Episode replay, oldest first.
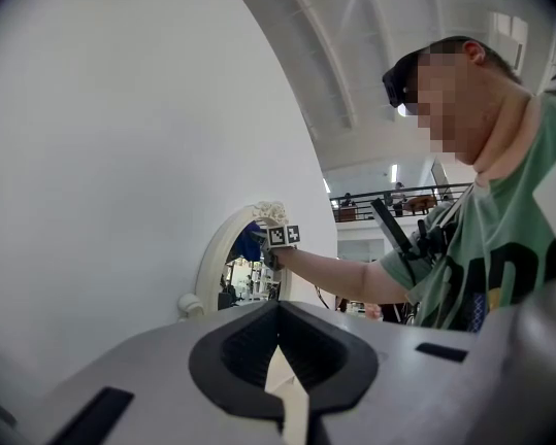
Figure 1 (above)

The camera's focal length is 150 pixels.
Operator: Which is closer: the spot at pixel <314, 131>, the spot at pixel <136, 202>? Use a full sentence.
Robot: Between the spot at pixel <314, 131> and the spot at pixel <136, 202>, the one that comes first in depth is the spot at pixel <136, 202>.
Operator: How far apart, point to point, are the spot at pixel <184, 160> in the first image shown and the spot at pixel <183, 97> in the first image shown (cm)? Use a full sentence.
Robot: The segment joining the spot at pixel <184, 160> in the first image shown and the spot at pixel <183, 97> in the first image shown has a length of 22.8 cm.
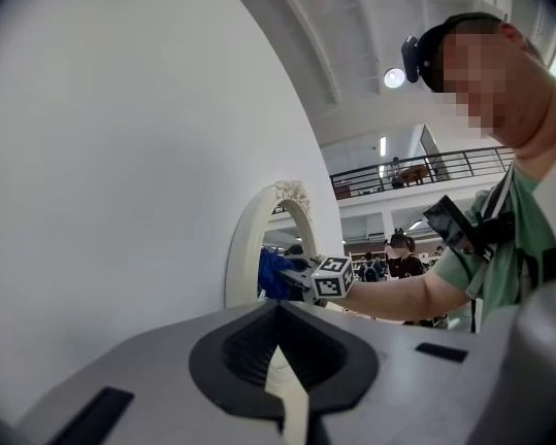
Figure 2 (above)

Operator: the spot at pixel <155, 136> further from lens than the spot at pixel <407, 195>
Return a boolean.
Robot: false
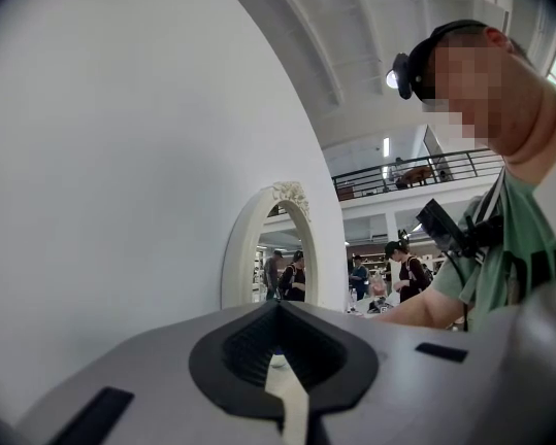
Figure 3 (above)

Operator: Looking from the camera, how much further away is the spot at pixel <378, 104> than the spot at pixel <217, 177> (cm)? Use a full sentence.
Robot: The spot at pixel <378, 104> sits deeper in the scene than the spot at pixel <217, 177>, by 325.4 cm.
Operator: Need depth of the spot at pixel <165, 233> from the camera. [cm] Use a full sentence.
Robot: The distance between the camera and the spot at pixel <165, 233> comes out to 22.7 cm.
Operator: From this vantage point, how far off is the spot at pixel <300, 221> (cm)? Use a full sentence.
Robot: The photo places the spot at pixel <300, 221> at a depth of 66.1 cm.
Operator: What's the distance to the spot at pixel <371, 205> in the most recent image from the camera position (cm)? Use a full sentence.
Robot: The distance between the lens and the spot at pixel <371, 205> in the most recent image is 341.0 cm.
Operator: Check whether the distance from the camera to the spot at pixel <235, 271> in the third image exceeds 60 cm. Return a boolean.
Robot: false
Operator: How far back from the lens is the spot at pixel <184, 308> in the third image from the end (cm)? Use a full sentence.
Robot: Measured from the camera, the spot at pixel <184, 308> in the third image from the end is 35.0 cm away.
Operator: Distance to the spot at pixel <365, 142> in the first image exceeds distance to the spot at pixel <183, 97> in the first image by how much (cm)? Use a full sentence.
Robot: Subtracting the depth of the spot at pixel <183, 97> in the first image from that of the spot at pixel <365, 142> in the first image gives 412.0 cm.
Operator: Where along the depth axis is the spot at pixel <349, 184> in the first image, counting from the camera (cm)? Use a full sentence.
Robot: The spot at pixel <349, 184> in the first image sits 612.7 cm from the camera.
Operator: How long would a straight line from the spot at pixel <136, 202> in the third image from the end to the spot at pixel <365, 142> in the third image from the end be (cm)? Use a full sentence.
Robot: Measured in 3D, the distance from the spot at pixel <136, 202> in the third image from the end to the spot at pixel <365, 142> in the third image from the end is 594.0 cm.
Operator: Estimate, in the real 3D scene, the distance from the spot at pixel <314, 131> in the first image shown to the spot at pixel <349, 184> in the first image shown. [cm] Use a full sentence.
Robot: Measured point to point, the spot at pixel <314, 131> in the first image shown and the spot at pixel <349, 184> in the first image shown are 266.1 cm apart.
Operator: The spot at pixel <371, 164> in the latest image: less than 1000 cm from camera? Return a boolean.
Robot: true
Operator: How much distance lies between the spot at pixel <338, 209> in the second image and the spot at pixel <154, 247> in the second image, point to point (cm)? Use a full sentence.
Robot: Measured in 3D, the distance from the spot at pixel <338, 209> in the second image to the spot at pixel <154, 247> in the second image is 207.5 cm.
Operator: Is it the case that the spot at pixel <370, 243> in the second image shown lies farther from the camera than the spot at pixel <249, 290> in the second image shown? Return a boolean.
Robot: true
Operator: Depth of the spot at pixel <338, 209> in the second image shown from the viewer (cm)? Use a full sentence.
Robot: The spot at pixel <338, 209> in the second image shown sits 200.9 cm from the camera.
